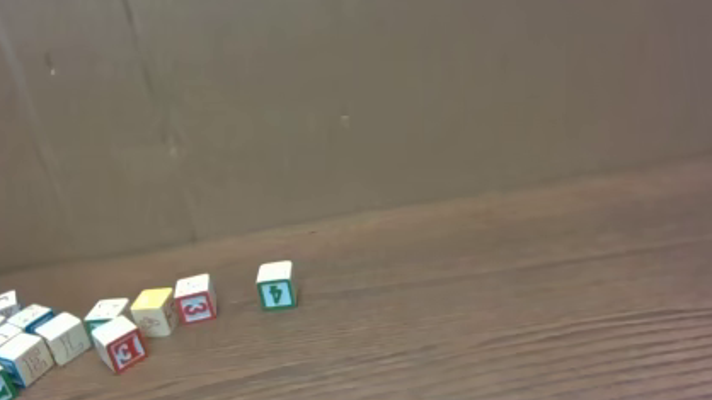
Check: point (695,310) nearer than 200 mm to camera?
Answer: no
I need the actual distance from the cardboard wall at pixel (263,63) to the green-faced cube at pixel (276,285), not the on-screen one.
Answer: 236 mm
Using depth, how far is point (222,169) from the yellow cube at pixel (150,308)?
Answer: 203 mm
Which one is deeper in the image, point (55,257) or the yellow cube at pixel (150,308)?
Answer: point (55,257)
what is distance of the cardboard wall at pixel (263,63) to the camera
Answer: 567 mm
Of point (189,268) and the green-faced cube at pixel (276,285), which lies nearer to the camera?
Answer: the green-faced cube at pixel (276,285)
